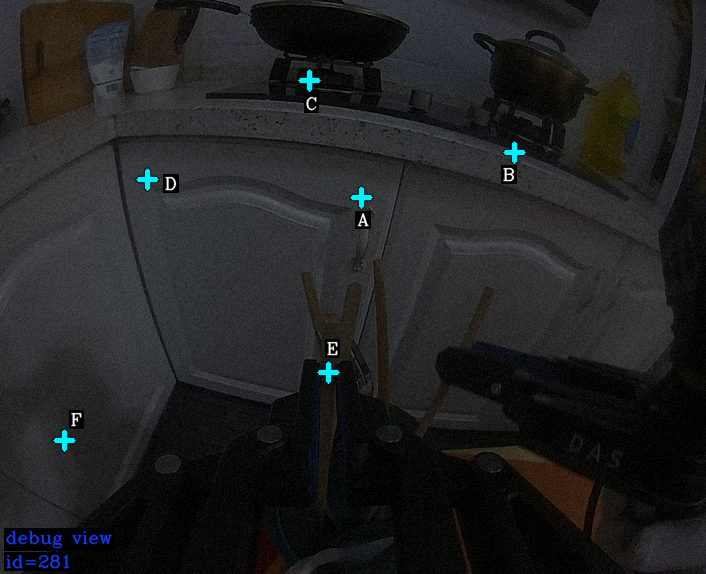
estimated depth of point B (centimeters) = 39.7
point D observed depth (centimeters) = 42.8
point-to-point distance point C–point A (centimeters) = 31.7
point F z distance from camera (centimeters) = 32.6
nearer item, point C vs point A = point A
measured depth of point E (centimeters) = 11.7
